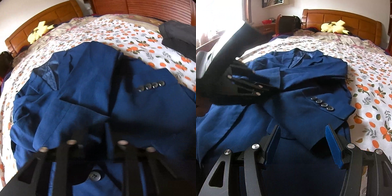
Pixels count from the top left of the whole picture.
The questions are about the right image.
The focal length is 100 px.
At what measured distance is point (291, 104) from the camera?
0.192 metres

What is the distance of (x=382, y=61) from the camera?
465 mm

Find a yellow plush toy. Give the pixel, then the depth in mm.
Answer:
(334, 27), 1223 mm

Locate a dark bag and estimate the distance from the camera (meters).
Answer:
[287, 23], 1.228 meters

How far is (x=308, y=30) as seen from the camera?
1.405 metres

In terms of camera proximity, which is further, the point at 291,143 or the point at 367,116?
the point at 367,116

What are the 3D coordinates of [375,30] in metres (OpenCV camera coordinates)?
(1.330, -1.181, 0.986)

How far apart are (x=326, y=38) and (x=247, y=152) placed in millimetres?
1435

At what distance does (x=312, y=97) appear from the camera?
8.54 inches

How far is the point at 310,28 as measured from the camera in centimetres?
144.3

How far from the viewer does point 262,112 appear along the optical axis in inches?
7.71

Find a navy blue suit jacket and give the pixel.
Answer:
(303, 91)

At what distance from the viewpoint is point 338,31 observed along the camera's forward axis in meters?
1.201

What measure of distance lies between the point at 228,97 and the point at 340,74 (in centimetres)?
29.3

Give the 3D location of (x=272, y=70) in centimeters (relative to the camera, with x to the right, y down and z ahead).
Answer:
(-6.8, -8.4, 30.1)

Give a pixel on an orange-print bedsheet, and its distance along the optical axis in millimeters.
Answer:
[377,94], 249 millimeters

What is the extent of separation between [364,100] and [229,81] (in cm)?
31.0

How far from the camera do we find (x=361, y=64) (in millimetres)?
437

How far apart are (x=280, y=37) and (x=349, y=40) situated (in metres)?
0.918

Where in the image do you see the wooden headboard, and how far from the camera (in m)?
(344,20), 1.186 m

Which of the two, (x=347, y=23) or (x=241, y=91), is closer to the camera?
(x=241, y=91)

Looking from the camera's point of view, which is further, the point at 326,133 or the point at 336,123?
the point at 336,123
